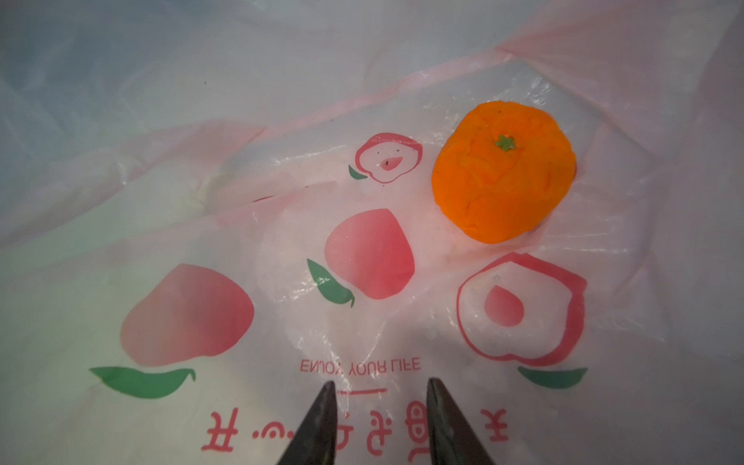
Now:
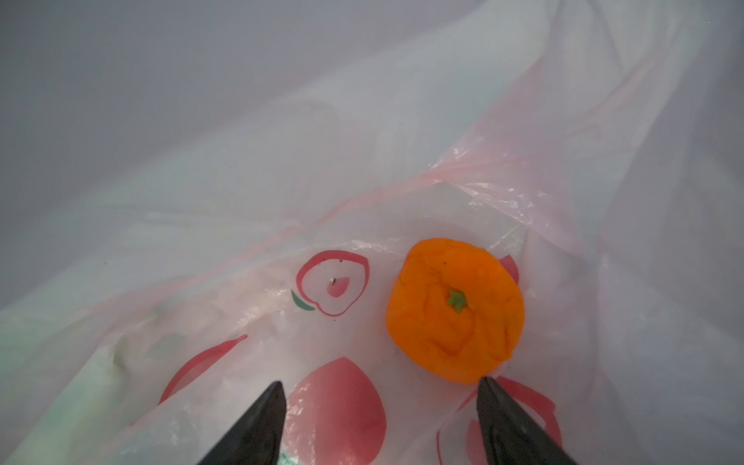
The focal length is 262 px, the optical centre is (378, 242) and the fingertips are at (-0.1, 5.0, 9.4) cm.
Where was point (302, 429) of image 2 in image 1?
[342, 253]
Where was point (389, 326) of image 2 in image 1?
[434, 173]
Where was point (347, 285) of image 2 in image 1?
[399, 162]
